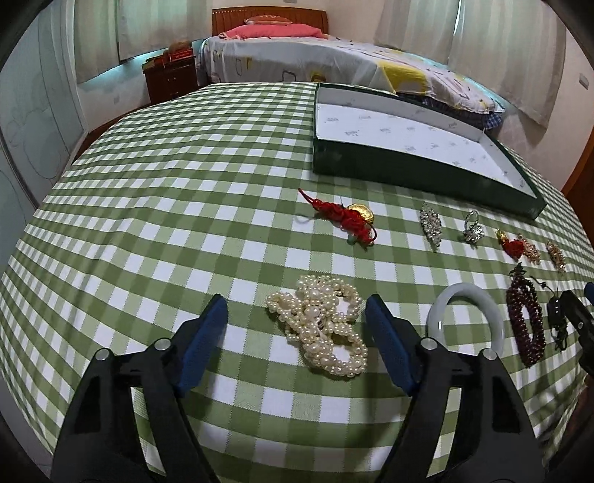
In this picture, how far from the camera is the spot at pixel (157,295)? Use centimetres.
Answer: roughly 12.0 cm
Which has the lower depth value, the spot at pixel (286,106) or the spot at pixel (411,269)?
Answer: the spot at pixel (411,269)
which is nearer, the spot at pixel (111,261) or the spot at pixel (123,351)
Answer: the spot at pixel (123,351)
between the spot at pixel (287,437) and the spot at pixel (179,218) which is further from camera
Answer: the spot at pixel (179,218)
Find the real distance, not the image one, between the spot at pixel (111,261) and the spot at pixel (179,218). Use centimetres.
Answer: roughly 6.6 cm
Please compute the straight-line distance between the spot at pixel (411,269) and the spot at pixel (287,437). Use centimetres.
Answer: roughly 12.6 cm
